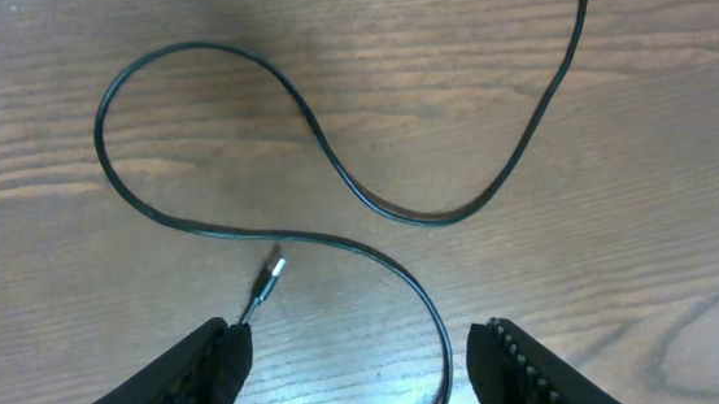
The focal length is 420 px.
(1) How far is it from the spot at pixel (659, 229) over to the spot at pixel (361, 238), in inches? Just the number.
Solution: 9.2
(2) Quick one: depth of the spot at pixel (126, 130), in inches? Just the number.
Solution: 11.2
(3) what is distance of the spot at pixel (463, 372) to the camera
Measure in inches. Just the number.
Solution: 11.5
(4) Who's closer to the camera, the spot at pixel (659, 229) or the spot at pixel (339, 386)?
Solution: spot at pixel (339, 386)
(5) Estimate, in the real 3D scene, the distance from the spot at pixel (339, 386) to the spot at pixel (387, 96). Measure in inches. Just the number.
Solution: 8.1
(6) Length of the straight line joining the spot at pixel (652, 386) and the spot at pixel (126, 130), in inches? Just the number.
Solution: 16.4
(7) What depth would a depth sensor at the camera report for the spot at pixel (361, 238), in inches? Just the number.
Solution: 11.6
